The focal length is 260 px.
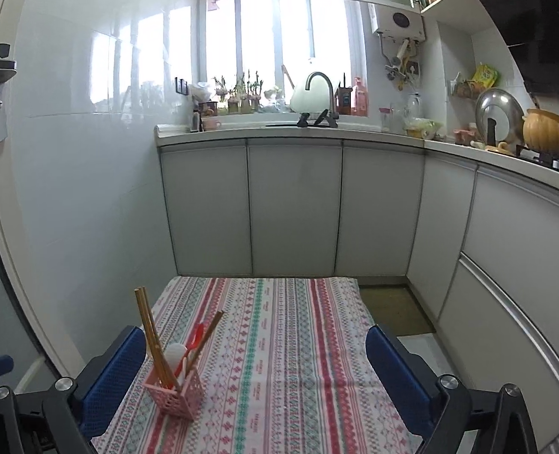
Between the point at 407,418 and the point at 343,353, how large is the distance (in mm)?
523

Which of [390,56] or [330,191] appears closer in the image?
[330,191]

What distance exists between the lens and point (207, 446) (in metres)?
0.313

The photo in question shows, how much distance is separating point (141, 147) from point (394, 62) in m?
1.545

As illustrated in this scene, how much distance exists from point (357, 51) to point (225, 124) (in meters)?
1.044

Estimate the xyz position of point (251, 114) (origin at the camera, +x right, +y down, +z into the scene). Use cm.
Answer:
(-16.4, -71.7, 156.6)

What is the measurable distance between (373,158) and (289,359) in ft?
2.977

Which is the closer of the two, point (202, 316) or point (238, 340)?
point (238, 340)

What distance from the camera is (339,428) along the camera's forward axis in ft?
1.166

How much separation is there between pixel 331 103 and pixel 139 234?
3.962 ft

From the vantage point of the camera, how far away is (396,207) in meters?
1.164

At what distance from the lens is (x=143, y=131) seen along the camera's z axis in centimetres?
93.0

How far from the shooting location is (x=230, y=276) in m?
1.304

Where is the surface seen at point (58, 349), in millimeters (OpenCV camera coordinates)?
(-429, 231, 336)

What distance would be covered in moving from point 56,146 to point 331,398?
859mm

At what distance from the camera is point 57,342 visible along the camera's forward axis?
0.338m

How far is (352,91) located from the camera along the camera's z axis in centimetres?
151.4

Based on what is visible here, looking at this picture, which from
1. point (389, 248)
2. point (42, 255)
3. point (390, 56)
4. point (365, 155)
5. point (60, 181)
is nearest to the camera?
point (42, 255)

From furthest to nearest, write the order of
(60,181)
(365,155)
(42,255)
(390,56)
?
(390,56) → (365,155) → (60,181) → (42,255)

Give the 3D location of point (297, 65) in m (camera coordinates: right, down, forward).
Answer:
(0.145, -1.101, 1.551)

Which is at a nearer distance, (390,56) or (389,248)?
(389,248)

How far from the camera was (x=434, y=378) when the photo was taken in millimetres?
70

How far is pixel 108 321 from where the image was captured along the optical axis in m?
0.688
